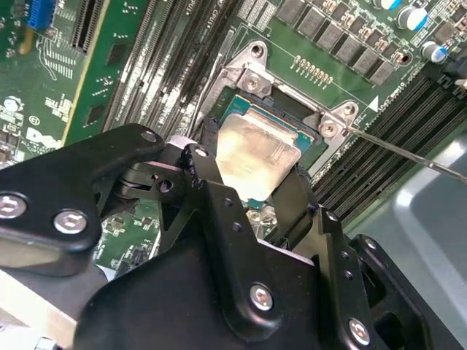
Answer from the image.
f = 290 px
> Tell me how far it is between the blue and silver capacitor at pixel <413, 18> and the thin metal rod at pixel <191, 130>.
Around 10.9 centimetres, point to point.
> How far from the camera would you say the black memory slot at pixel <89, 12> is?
Approximately 11.6 centimetres.
